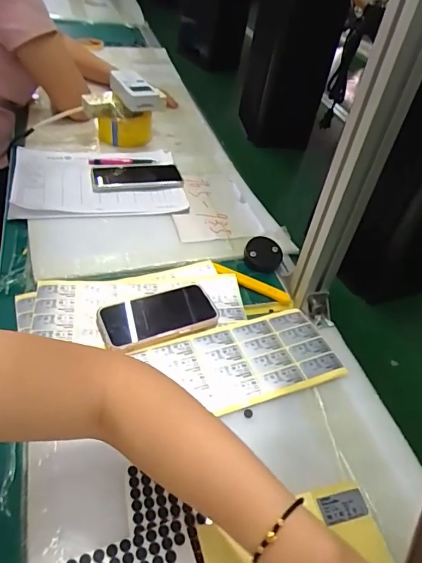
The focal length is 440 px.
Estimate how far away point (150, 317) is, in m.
0.573
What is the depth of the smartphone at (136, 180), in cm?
82.1
